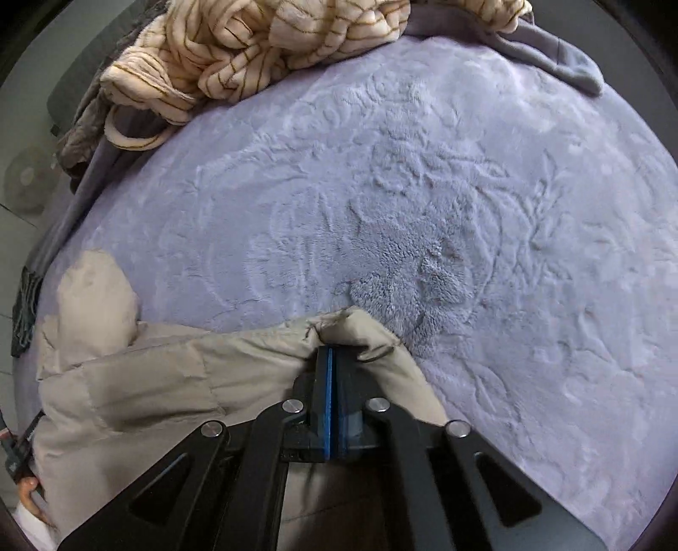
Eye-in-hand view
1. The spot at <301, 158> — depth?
About 158 millimeters
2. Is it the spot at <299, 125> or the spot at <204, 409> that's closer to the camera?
The spot at <204, 409>
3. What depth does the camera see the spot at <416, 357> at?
About 105 millimeters
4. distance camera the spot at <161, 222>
About 192 millimeters
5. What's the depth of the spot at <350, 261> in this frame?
About 126 millimeters
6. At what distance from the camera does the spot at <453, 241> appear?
About 114 millimeters
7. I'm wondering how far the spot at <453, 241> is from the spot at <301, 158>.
About 111 millimeters
